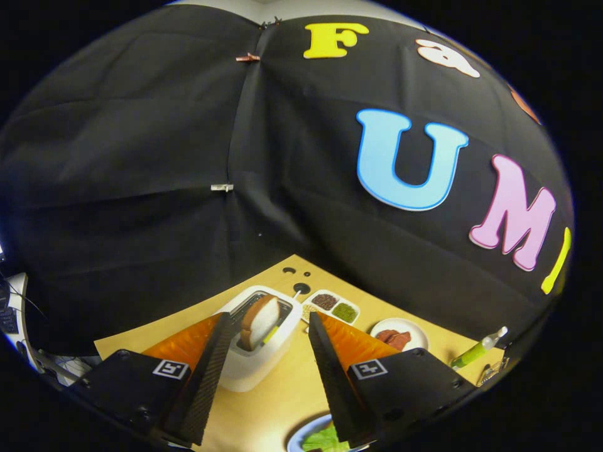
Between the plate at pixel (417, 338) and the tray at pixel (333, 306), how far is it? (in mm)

299mm

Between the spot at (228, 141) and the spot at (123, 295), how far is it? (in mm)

868mm

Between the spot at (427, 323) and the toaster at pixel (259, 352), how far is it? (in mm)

599mm

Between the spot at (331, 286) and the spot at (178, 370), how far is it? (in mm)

654mm

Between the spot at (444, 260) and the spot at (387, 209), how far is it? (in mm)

268mm

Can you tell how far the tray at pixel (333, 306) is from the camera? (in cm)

Looks like 55.3cm.

